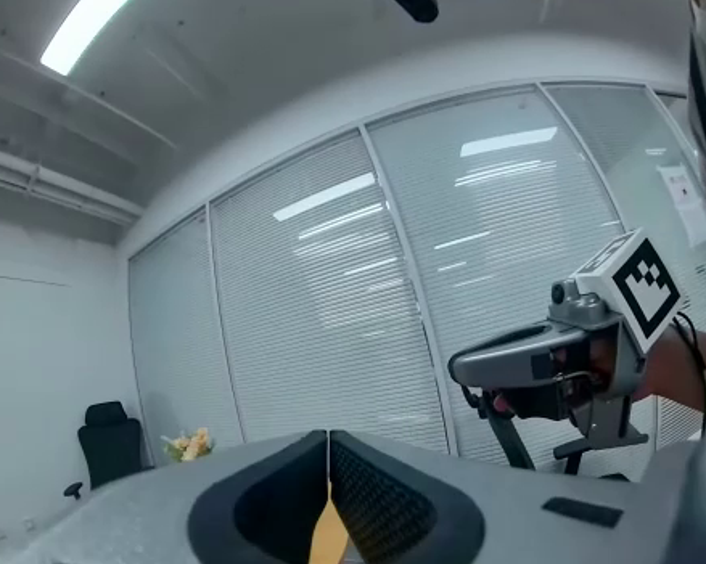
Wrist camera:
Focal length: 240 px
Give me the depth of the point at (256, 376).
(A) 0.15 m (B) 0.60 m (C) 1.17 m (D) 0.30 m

(C)

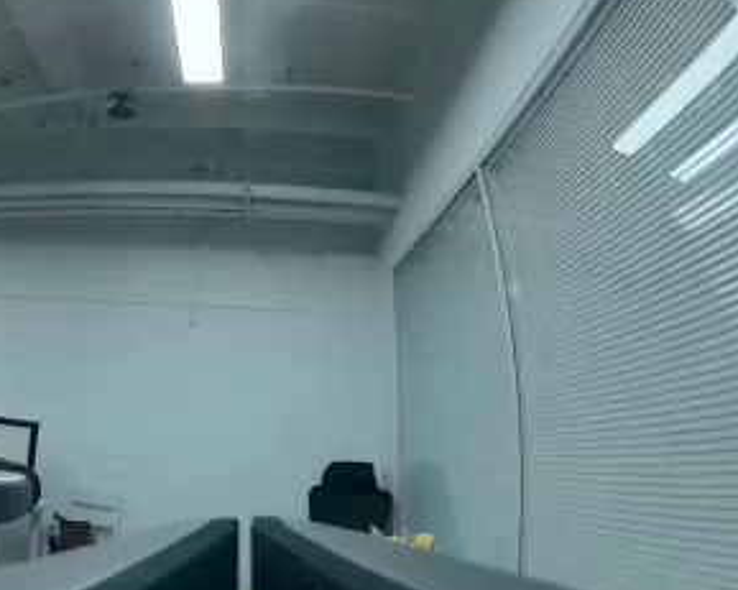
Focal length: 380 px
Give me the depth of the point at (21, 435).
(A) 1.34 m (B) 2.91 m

(A)

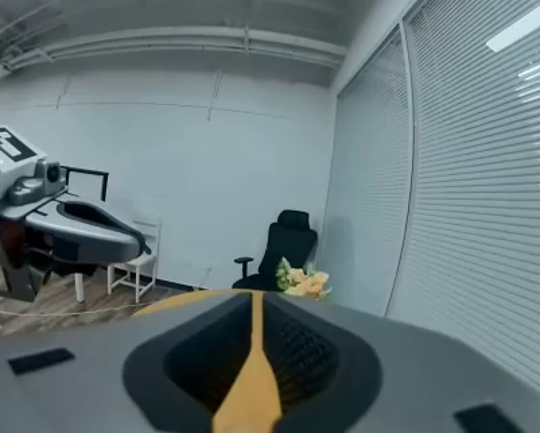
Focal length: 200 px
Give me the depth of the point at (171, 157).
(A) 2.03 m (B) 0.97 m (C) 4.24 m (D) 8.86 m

(A)

